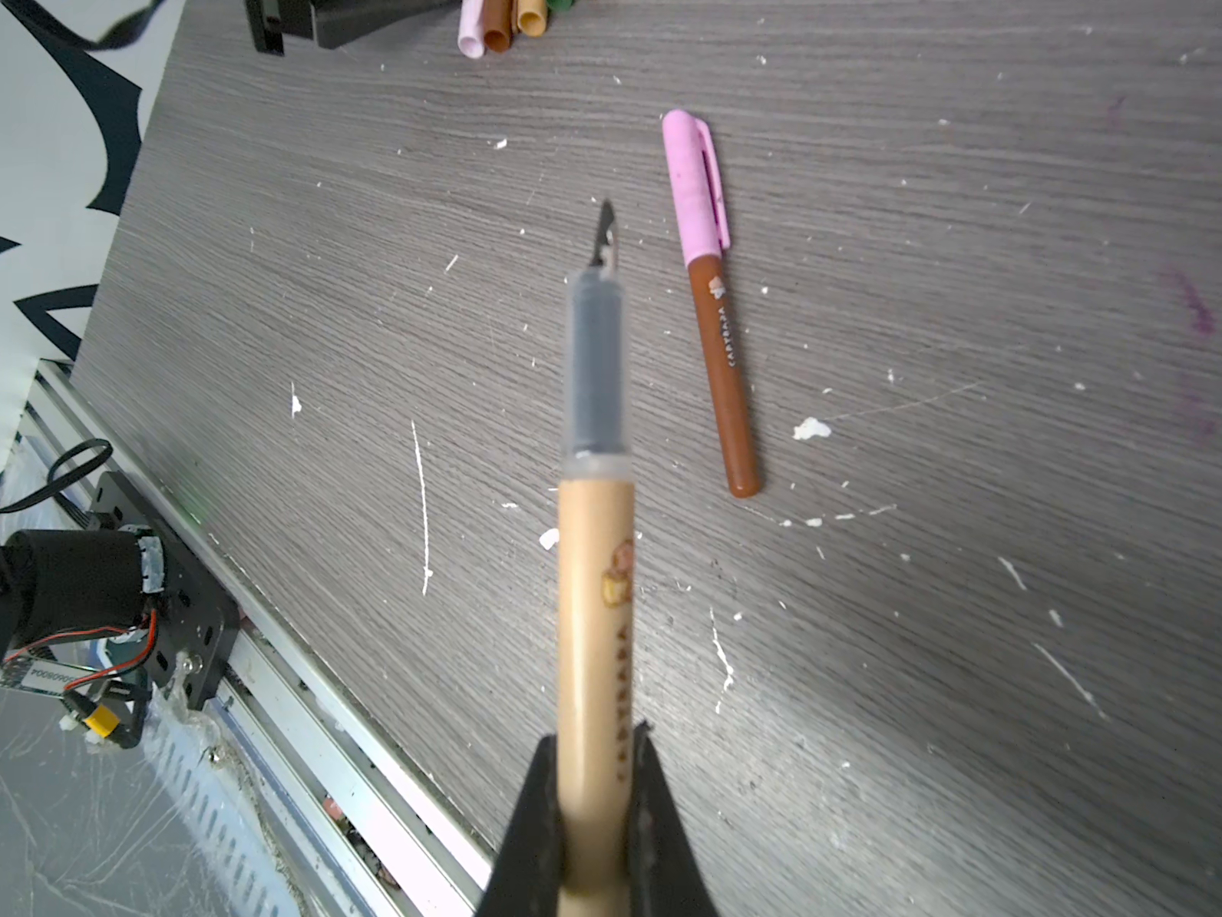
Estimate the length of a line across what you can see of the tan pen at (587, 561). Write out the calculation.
Real size ≈ 1.3 cm
Edge pixels: (558, 561), (633, 561)
Size in pixels = 633 - 558 = 75 px
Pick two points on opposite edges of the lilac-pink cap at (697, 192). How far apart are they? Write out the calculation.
Real size ≈ 5.5 cm
Edge pixels: (683, 110), (708, 254)
Size in pixels = √((708 - 683)² + (254 - 110)²) = 146 px
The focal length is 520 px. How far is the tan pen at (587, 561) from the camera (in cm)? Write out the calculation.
Distance = focal length · real size / size in pixels = 520 · 1.3 / 75 = 9.0 cm
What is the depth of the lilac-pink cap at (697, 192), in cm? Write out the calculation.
Distance = focal length · real size / size in pixels = 520 · 5.5 / 146 = 19.6 cm
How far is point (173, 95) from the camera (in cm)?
42.7
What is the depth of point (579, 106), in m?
0.229
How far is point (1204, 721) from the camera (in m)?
0.123
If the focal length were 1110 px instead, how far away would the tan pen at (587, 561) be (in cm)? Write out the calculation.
Distance = focal length · real size / size in pixels = 1110 · 1.3 / 75 = 19.2 cm
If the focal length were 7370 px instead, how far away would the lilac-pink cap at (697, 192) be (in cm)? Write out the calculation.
Distance = focal length · real size / size in pixels = 7370 · 5.5 / 146 = 277.6 cm
